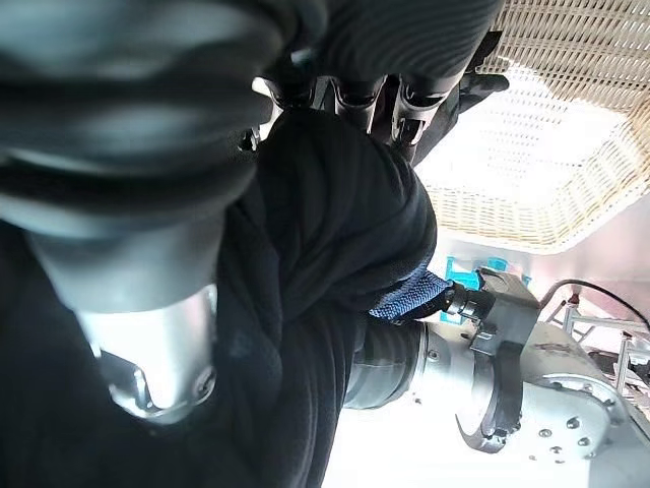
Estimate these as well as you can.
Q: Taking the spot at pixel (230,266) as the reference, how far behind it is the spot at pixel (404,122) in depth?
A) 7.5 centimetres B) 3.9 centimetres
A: B)
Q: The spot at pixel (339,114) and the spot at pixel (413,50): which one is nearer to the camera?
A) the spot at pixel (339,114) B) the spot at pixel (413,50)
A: B)
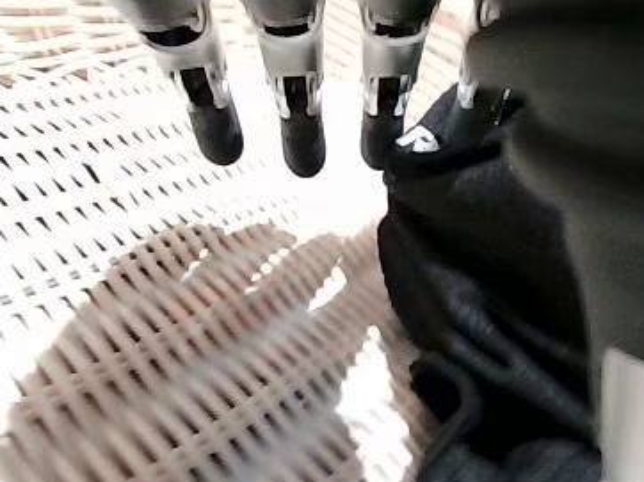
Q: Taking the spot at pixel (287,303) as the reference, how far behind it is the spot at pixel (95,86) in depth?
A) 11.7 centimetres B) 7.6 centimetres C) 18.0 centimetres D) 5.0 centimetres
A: D)
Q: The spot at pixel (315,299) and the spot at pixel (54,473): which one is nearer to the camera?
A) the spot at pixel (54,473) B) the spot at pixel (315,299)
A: A)
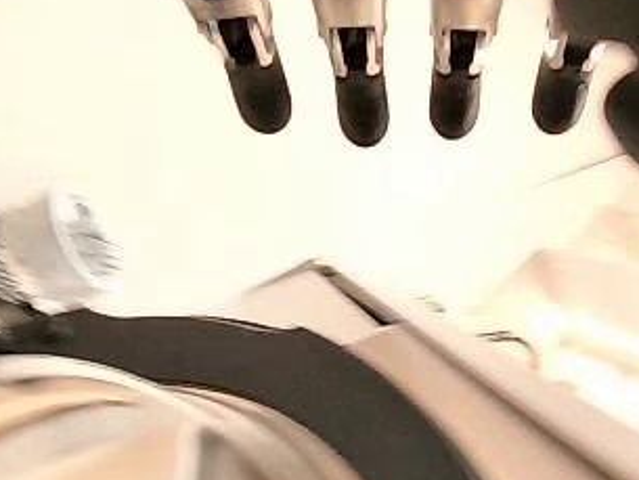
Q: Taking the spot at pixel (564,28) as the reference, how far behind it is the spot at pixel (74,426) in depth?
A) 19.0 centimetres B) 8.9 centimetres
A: B)
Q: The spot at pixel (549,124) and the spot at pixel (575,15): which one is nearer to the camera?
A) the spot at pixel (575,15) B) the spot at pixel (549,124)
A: A)
